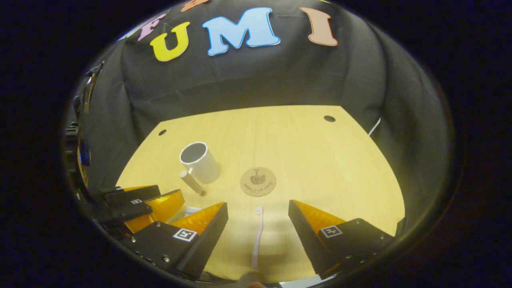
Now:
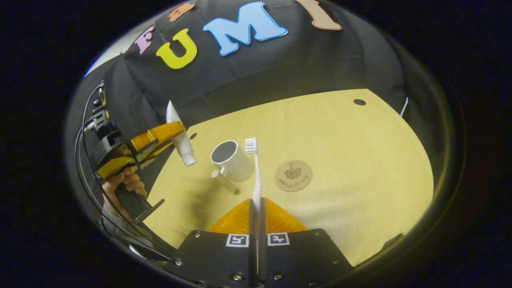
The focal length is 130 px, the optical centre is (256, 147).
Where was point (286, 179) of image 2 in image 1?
[251, 184]
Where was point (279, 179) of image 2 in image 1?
[244, 183]
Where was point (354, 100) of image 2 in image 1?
[324, 116]
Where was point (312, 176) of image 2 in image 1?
[275, 183]
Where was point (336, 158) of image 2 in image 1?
[299, 168]
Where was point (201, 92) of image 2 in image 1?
[179, 88]
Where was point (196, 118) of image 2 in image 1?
[168, 114]
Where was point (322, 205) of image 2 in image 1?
[284, 210]
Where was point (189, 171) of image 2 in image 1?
[156, 168]
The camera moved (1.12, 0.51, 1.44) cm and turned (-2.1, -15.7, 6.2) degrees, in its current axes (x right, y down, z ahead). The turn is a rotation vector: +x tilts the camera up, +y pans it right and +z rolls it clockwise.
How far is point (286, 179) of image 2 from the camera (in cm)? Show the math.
In image 1: (251, 184)
Lens distortion: too large to triangulate
Estimated depth ≈ 29.0 cm
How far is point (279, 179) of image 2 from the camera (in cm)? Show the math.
In image 1: (244, 183)
Lens distortion: too large to triangulate
Estimated depth ≈ 29.8 cm
